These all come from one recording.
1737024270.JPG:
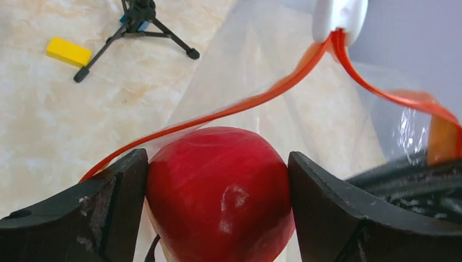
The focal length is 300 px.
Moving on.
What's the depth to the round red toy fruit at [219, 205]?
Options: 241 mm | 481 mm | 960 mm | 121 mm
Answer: 121 mm
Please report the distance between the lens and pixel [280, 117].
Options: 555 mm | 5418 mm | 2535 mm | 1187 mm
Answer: 555 mm
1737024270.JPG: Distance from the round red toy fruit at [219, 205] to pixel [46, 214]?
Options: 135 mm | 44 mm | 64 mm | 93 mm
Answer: 64 mm
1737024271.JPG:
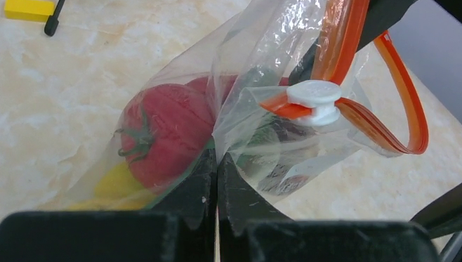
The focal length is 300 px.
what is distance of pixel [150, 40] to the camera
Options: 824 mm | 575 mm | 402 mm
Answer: 402 mm
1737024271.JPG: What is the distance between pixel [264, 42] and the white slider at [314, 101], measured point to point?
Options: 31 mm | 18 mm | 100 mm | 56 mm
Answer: 31 mm
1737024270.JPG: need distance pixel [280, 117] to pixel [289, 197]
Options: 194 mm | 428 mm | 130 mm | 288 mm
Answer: 428 mm
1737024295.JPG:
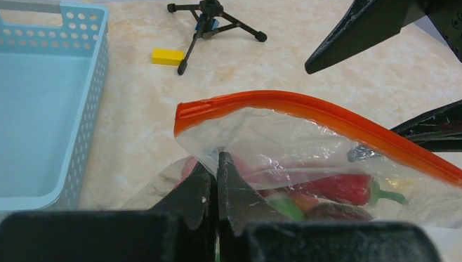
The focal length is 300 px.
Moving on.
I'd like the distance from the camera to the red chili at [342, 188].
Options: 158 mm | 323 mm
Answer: 158 mm
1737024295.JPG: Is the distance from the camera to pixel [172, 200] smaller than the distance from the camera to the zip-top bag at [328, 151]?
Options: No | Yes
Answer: Yes
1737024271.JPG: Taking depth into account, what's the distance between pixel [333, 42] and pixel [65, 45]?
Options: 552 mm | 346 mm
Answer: 346 mm
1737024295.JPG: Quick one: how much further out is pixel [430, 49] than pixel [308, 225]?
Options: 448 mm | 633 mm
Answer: 633 mm
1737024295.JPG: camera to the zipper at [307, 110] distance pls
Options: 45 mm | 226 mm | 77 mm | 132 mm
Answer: 132 mm
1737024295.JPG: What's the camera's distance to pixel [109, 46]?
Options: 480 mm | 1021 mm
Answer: 480 mm
